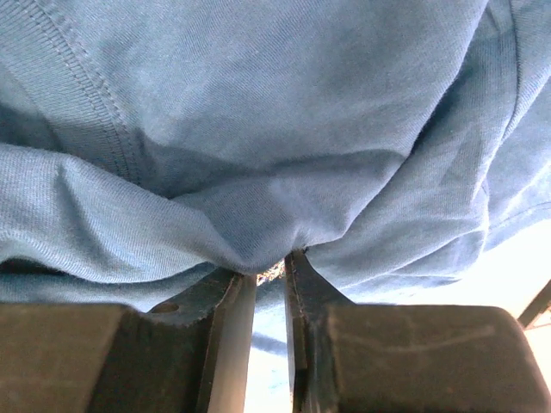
How far away does point x=46, y=171 sit from the point where this was shot?
Around 9.4 cm
Along the viewing direction, how far away is point x=311, y=99?
Around 10.9 cm
Camera distance of point x=120, y=348?
Around 3.4 cm
what is distance of point x=294, y=200 to the camera
Around 11.9 cm
Point x=22, y=355 further away than point x=371, y=52? Write 1 for yes and 0 for no.
0
How far would I have to move to get from point x=120, y=348 to point x=311, y=99 in a straight line?
Around 9.3 cm
What's the range from the camera to point x=340, y=183?
Around 12.3 cm
